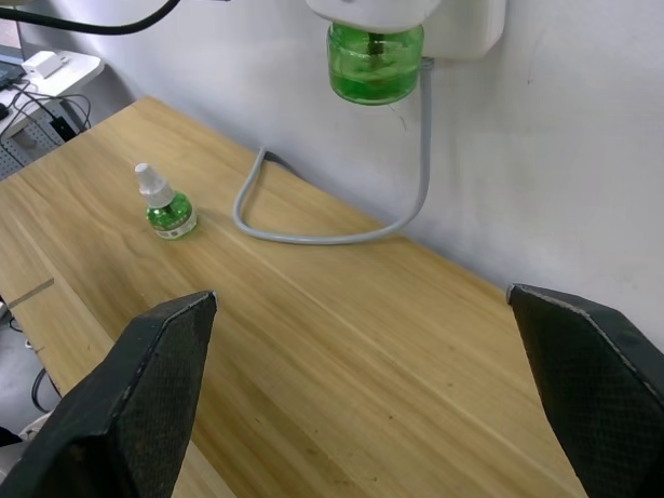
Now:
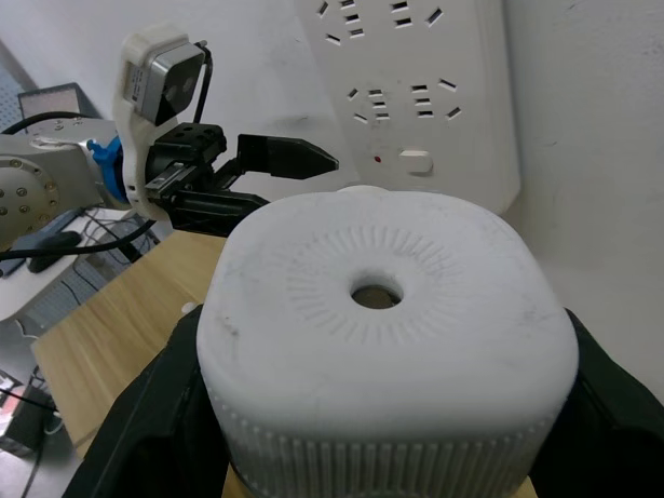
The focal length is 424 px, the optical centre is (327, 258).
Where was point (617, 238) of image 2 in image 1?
[585, 91]
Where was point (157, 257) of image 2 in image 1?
[102, 134]
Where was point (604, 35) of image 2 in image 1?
out of view
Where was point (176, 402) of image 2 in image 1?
on the gripper
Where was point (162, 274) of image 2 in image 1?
[108, 149]
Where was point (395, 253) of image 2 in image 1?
moved
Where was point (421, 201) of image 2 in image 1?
moved
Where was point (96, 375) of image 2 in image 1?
[32, 243]
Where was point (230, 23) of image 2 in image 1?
out of view
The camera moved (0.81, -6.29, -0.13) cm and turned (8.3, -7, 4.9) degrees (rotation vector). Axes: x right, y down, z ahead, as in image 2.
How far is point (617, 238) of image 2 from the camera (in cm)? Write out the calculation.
Same point in image 1: (585, 91)
Lens distortion: small
With the camera's turn undone = (585, 91) rotated by (-8.3, 7, -4.9) degrees = (632, 124)
Disparity in y = 124 − 238 = -114 px
Pixels from centre = 124 − 258 = -134 px
Depth = (focal length × move down − pixels from centre × move ahead) / disparity = (424 × (-6.29) − (-134) × (-0.13)) / (-114) = (-2666.96 − 17.42) / (-114) = -2684.38 / (-114) = 23.5 cm
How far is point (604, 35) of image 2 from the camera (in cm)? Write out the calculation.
Same point in image 1: out of view, so can't triangulate
Estimated depth ≈ 17.2 cm
